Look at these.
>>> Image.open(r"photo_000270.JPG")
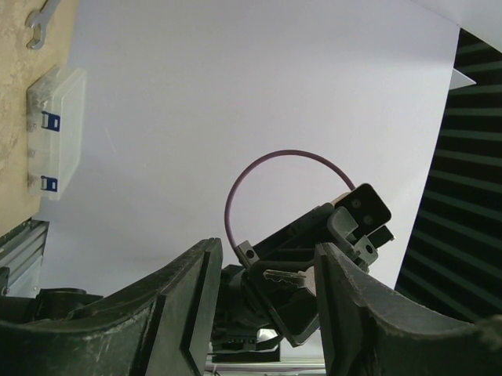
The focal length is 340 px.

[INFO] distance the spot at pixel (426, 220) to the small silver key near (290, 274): 275.4 cm
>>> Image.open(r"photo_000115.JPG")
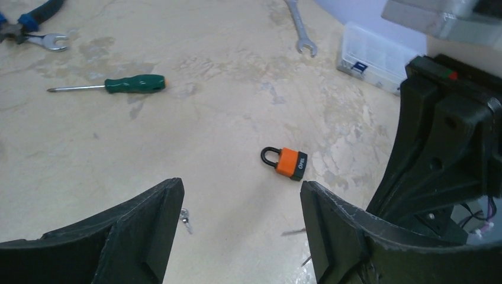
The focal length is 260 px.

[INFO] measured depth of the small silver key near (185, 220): 33.2 cm
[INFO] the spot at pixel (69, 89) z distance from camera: 36.9 cm
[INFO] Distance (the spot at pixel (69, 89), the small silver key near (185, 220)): 26.0 cm
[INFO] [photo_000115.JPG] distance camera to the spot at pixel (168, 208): 12.3 cm
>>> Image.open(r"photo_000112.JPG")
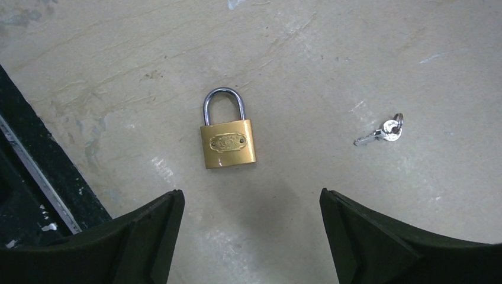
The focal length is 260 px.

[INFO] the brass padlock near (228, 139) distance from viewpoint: 18.2 cm
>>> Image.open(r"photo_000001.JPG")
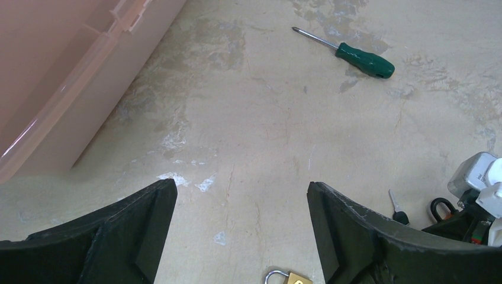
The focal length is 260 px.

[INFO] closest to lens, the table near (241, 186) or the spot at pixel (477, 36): the table near (241, 186)
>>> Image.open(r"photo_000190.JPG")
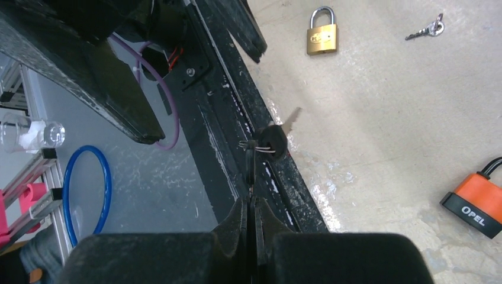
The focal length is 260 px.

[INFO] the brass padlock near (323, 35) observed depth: 31.4 cm
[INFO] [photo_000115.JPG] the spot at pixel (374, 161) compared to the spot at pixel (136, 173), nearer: the spot at pixel (136, 173)
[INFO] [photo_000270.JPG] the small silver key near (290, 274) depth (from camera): 19.6 cm
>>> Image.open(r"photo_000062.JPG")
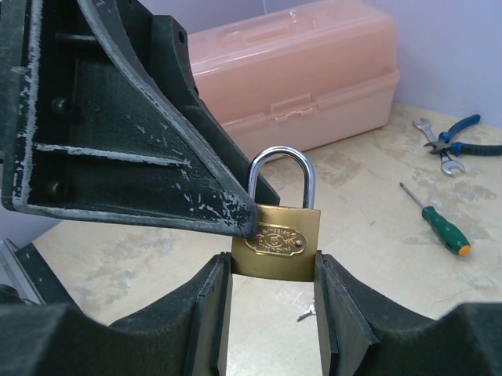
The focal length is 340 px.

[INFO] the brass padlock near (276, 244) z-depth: 14.2 cm
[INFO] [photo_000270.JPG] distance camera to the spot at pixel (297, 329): 20.6 cm
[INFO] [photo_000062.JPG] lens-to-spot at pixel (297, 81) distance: 56.1 cm
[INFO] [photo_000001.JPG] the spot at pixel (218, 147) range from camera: 34.2 cm
